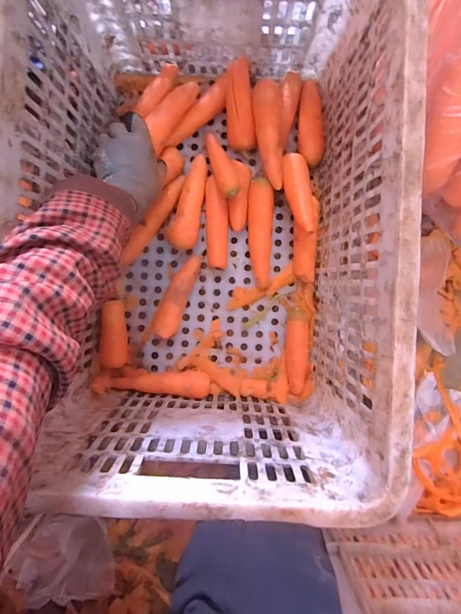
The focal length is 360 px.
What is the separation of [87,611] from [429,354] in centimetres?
67.1

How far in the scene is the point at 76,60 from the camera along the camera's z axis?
392 millimetres

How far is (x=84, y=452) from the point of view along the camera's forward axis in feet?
1.206

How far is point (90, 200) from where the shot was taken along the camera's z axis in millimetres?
325

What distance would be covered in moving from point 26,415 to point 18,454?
0.021 m

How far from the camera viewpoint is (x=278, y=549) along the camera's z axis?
25.8cm

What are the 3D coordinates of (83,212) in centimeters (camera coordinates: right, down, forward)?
(-13.1, -8.6, 31.3)

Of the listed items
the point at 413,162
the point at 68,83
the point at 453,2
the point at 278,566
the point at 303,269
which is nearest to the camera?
the point at 278,566

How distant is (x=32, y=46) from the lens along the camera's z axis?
0.311m

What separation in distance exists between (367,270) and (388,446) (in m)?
0.152

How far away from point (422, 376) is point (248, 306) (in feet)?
0.954

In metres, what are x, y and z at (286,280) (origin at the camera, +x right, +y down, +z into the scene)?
(0.084, -0.042, 0.537)

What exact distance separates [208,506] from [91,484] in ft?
0.326

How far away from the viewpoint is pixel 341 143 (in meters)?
0.427

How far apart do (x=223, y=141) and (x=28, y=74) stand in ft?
0.937

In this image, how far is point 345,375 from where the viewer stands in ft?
1.319

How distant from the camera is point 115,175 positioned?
39.0 cm

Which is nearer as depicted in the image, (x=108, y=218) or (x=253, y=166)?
(x=108, y=218)

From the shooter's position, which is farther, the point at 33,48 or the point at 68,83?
the point at 68,83

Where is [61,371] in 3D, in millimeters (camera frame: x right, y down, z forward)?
(-121, 44, 262)

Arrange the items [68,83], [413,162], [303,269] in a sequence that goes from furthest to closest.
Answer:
1. [303,269]
2. [68,83]
3. [413,162]

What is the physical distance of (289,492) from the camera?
319mm

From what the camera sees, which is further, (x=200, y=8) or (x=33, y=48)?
(x=200, y=8)
